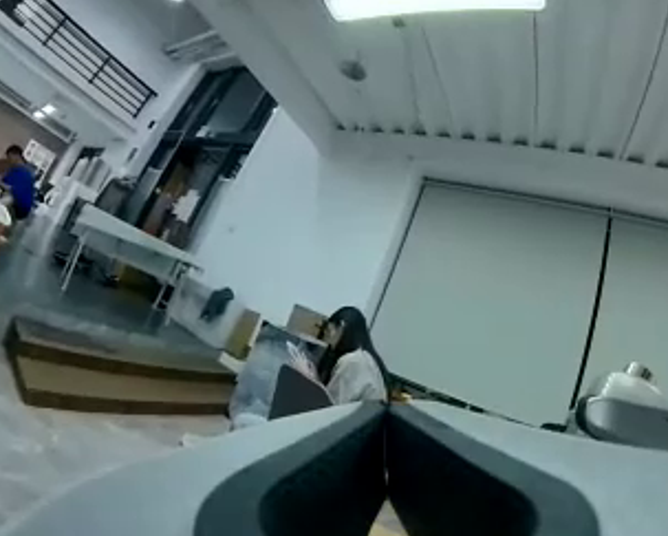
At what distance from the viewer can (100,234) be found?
270.7 cm

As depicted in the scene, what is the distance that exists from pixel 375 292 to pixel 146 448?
2013 mm

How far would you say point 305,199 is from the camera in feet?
11.505

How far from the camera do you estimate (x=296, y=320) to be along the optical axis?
9.980 ft

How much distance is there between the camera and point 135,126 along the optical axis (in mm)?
6724

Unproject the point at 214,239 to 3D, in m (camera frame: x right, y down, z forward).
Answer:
(-1.451, -0.333, 4.001)

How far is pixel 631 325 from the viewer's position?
75.01 inches

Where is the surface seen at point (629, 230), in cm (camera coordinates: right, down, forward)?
(237.3, -25.9, 206.6)

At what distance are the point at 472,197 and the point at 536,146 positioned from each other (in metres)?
0.728

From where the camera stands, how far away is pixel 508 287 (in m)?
2.445

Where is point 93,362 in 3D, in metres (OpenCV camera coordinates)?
(-1.518, 0.613, 1.900)

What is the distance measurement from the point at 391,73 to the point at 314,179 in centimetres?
150.1

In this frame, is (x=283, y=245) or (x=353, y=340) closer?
(x=353, y=340)

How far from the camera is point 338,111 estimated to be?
315.7 cm

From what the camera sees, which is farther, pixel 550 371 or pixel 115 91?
pixel 115 91

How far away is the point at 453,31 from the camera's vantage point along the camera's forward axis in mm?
1703

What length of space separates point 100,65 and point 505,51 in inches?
305.92

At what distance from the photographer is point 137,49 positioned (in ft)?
19.779

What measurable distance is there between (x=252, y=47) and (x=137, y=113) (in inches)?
239.33

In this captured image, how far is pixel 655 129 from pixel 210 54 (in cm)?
762.9

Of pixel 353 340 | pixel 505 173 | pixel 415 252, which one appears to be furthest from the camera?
pixel 415 252

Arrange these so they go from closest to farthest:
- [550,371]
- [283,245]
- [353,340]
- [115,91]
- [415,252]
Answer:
1. [353,340]
2. [550,371]
3. [415,252]
4. [283,245]
5. [115,91]

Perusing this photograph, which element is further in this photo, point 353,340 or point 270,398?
point 270,398
